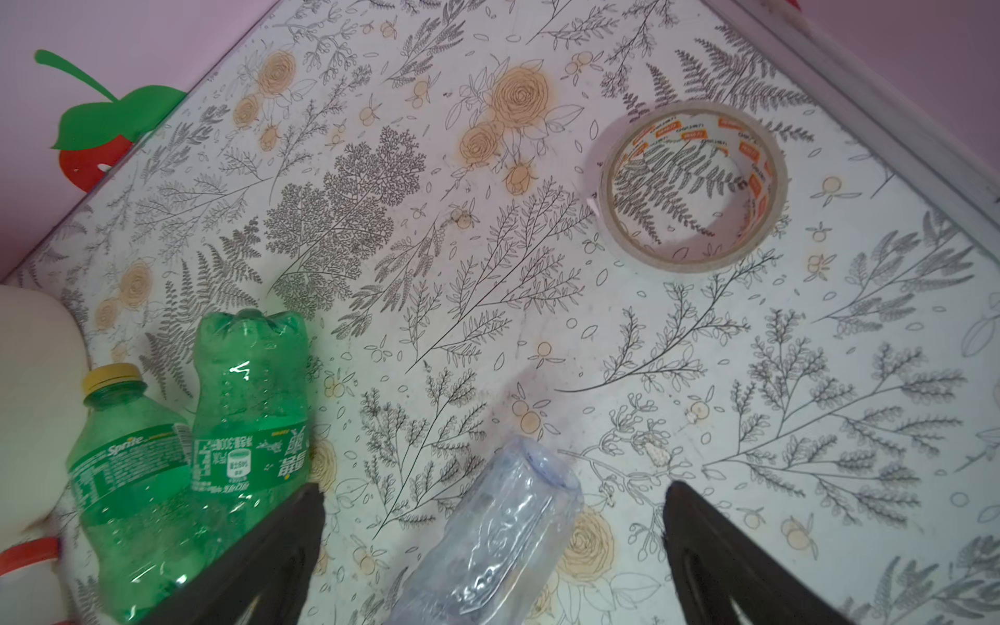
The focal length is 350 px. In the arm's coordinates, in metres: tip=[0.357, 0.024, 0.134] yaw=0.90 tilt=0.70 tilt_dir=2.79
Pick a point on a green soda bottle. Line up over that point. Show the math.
Green soda bottle: pixel (251, 350)
Where the gripper would land: (542, 434)
Gap right in the picture ≈ -0.167 m
Gap up in the picture ≈ 0.048 m
Picture right, in the arm's axes = (cos(yaw), sin(yaw)) = (cos(0.90), sin(0.90)) = (0.622, 0.783)
Picture up, in the arm's axes = (-sin(yaw), cos(yaw)) = (-0.783, 0.622)
Move = gap right · picture right + gap up · picture up = -0.167 · (0.622, 0.783) + 0.048 · (-0.783, 0.622) = (-0.141, -0.101) m
Target = tip + move = (0.357, 0.024) + (-0.141, -0.101) = (0.216, -0.077) m
Distance to move = √((-0.141)² + (-0.101)²) = 0.173 m
Lined up already (within 0.02 m)? 0.173 ≥ 0.02, so no
